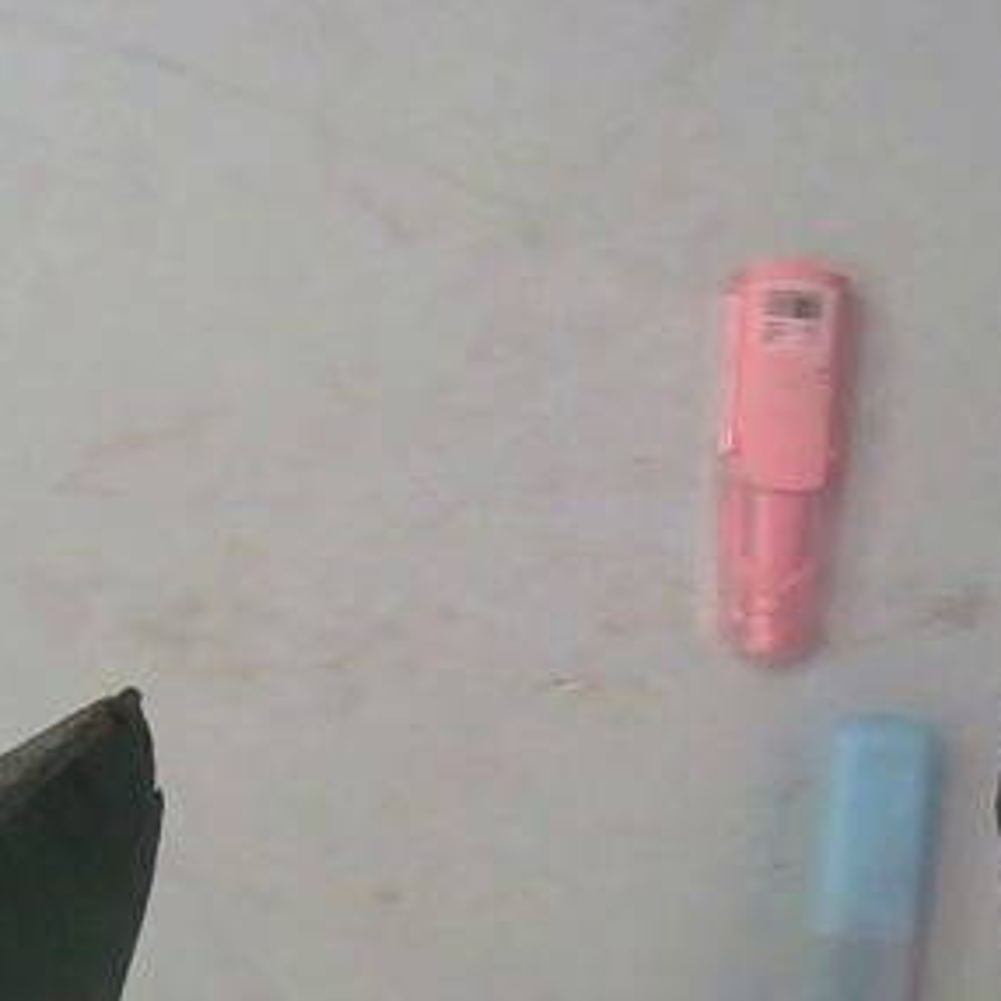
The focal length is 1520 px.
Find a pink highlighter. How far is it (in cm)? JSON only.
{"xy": [789, 302], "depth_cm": 31.9}
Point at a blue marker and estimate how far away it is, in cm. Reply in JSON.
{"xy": [880, 757], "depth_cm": 31.9}
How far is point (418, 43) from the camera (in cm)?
32.3
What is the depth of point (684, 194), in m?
0.330
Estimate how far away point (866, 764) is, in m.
0.319
